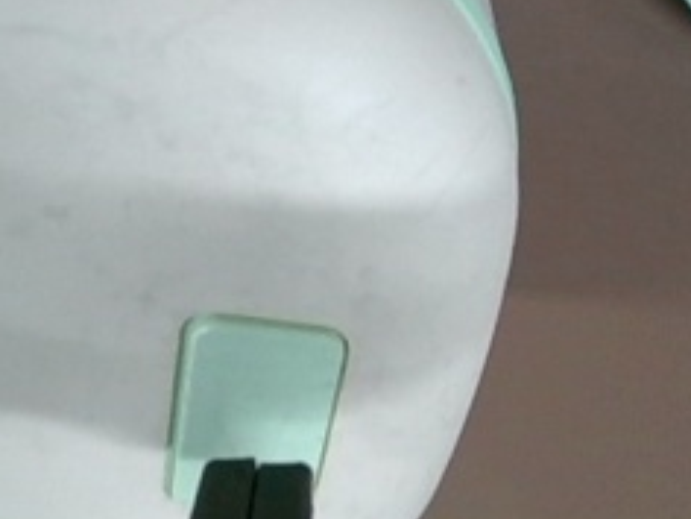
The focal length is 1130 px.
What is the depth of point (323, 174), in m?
0.16
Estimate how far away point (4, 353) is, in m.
0.18
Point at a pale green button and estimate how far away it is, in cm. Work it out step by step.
Location: (262, 385)
Endpoints: (174, 406), (331, 420)
Span in pixels = sqrt((331 - 174)**2 + (420 - 406)**2) = 158 px
Actual span ~ 2.6 cm
Distance = focal length * actual span / span in pixels = 1130 * 2.6 / 158 = 18.6 cm
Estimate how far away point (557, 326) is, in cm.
40.5
